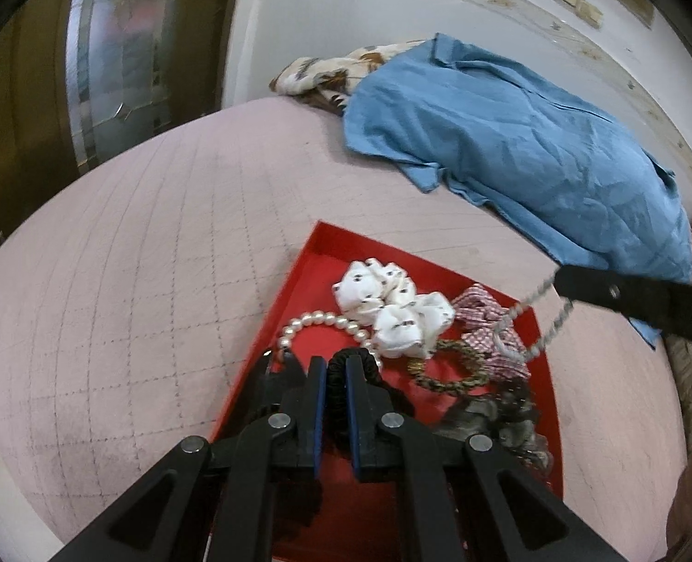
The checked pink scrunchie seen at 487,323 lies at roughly 21 cm from the camera.
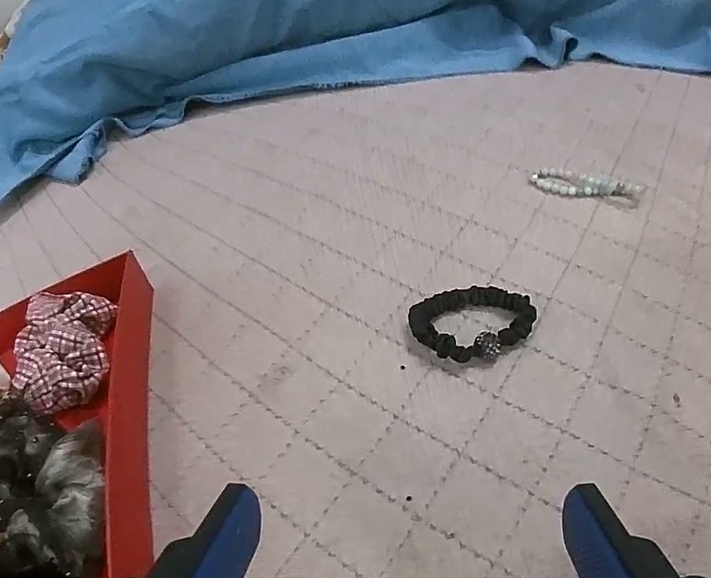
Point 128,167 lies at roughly 45 cm from the camera.
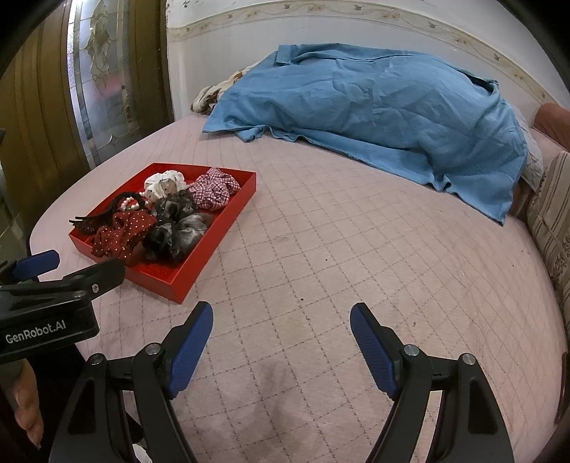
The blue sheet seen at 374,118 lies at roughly 45 cm from the camera.
